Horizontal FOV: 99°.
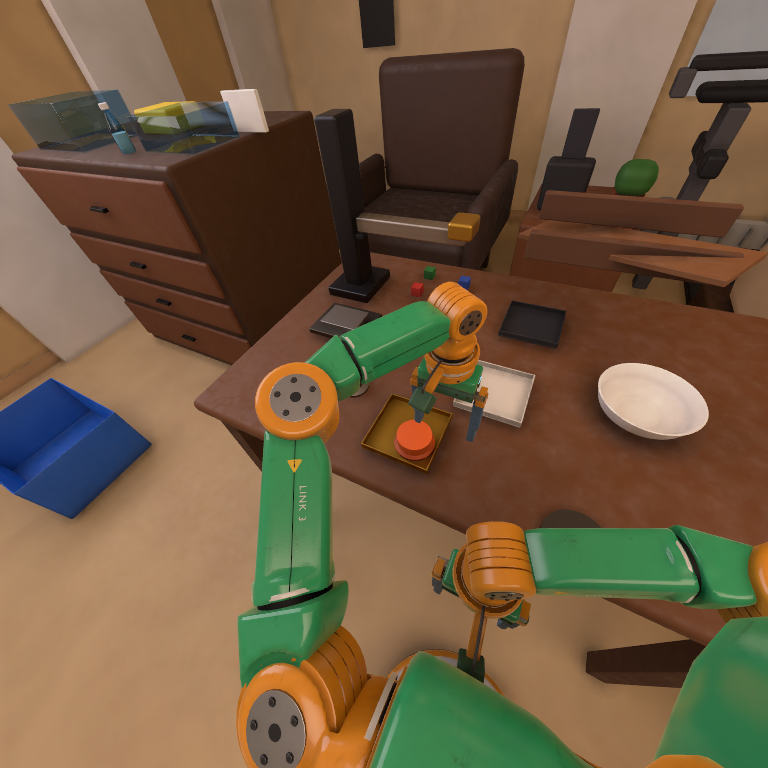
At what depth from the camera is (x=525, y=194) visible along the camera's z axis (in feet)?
9.228

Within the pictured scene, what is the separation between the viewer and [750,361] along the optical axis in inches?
28.34

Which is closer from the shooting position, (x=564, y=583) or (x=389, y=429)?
(x=564, y=583)

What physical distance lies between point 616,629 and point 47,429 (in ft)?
8.684

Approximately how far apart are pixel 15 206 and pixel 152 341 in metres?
0.920

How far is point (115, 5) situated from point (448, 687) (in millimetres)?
3333

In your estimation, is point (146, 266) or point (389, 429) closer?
point (389, 429)

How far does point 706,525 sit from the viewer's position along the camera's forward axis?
515 mm

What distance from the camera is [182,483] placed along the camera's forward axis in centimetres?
151.5

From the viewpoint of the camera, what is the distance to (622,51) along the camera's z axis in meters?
2.003

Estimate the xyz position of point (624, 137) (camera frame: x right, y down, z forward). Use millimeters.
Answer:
(1662, -1703, 2258)

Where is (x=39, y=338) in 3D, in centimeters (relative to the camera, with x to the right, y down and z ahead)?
(-213.6, -28.2, 202.6)

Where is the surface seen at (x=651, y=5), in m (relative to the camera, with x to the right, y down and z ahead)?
(1.509, -2.136, 1.844)

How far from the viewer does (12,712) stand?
1.034 m

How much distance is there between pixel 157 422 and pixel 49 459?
520 mm

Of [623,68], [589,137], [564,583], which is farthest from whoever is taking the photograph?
[623,68]

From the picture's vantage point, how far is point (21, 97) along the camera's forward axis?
1.746 meters

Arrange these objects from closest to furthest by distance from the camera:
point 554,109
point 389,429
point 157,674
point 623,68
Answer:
point 389,429, point 157,674, point 623,68, point 554,109

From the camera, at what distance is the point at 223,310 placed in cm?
153.0

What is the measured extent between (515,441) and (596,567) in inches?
15.76

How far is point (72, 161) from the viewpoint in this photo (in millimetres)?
1298

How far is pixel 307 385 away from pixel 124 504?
5.586 feet

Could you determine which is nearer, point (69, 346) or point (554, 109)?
point (69, 346)
